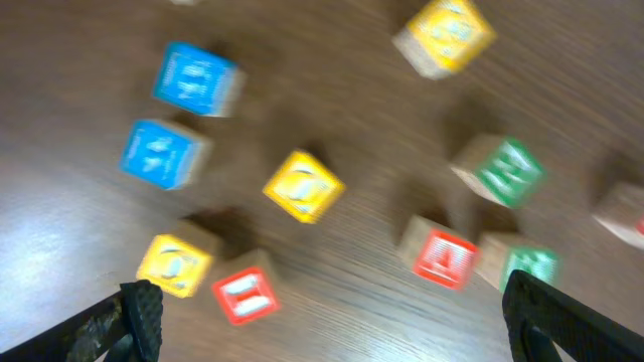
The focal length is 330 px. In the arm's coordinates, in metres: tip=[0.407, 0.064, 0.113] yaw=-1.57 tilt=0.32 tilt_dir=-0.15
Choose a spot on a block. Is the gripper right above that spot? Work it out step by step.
Block: at (303, 187)
Where the gripper would land: (313, 218)
Offset right in the picture ≈ -0.006 m
Offset up in the picture ≈ 0.018 m
Picture right, in the arm's axes = (cos(yaw), sin(yaw)) = (cos(-1.57), sin(-1.57)) = (0.001, -1.000)
Picture up, in the arm's axes = (-sin(yaw), cos(yaw)) = (1.000, 0.001)
Move = offset right · picture right + offset up · picture up = -0.006 · (0.001, -1.000) + 0.018 · (1.000, 0.001) = (0.018, 0.006) m
New position = tip + move = (0.407, 0.064) + (0.018, 0.006) = (0.425, 0.070) m
Distance to move = √(0.018² + 0.006²) = 0.019 m
Lined up (within 0.02 m)? 0.019 < 0.02, so yes
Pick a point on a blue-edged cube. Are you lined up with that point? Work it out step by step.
Blue-edged cube: at (166, 152)
Where the gripper would land: (313, 218)
Offset right in the picture ≈ -0.079 m
Offset up in the picture ≈ 0.037 m
Picture right, in the arm's axes = (cos(yaw), sin(yaw)) = (cos(-1.57), sin(-1.57)) = (0.001, -1.000)
Picture up, in the arm's axes = (-sin(yaw), cos(yaw)) = (1.000, 0.001)
Move = offset right · picture right + offset up · picture up = -0.079 · (0.001, -1.000) + 0.037 · (1.000, 0.001) = (0.037, 0.079) m
New position = tip + move = (0.407, 0.064) + (0.037, 0.079) = (0.444, 0.143) m
Distance to move = √(0.037² + 0.079²) = 0.087 m
Lined up (within 0.02 m)? 0.087 ≥ 0.02, so no
